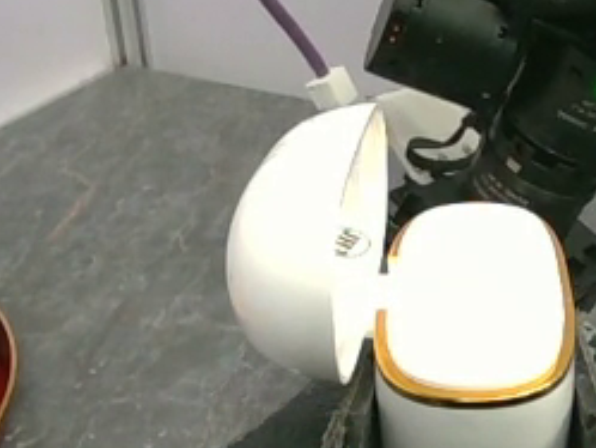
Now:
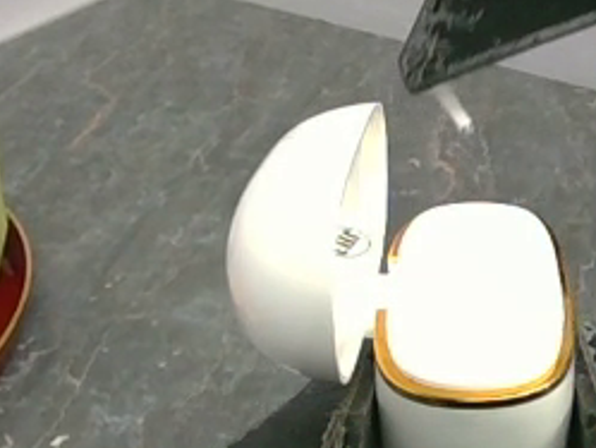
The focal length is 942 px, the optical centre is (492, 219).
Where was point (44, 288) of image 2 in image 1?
[29, 378]
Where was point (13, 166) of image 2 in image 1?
out of view
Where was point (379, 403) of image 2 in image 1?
on the gripper
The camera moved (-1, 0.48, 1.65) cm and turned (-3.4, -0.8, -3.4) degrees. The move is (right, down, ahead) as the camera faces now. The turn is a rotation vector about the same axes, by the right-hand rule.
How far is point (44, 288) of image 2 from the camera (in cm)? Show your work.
Match in image 1: (29, 378)
Lens distortion: small
Corrected for the turn = (29, 378) rotated by (3.4, 0.8, 3.4) degrees = (42, 293)
Shift in y = 293 - 288 = 5 px, too small to triangulate
Depth: about 52.7 cm
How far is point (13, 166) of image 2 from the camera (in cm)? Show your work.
Match in image 1: out of view, so can't triangulate
Depth: about 62.7 cm
